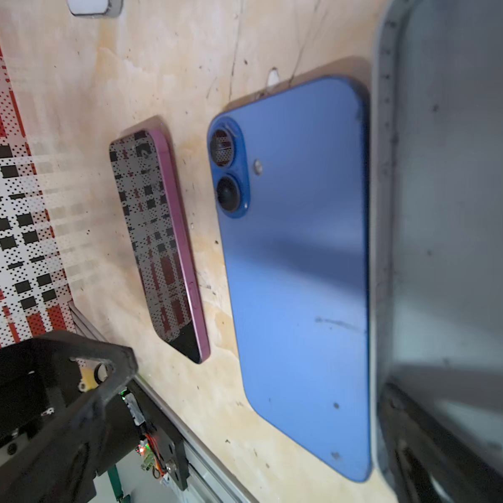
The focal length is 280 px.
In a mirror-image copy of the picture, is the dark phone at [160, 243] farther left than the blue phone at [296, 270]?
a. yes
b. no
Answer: b
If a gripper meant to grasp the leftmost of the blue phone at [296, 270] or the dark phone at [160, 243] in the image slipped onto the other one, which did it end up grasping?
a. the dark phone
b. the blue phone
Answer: b
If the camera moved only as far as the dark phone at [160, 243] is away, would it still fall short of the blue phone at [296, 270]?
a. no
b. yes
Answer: a
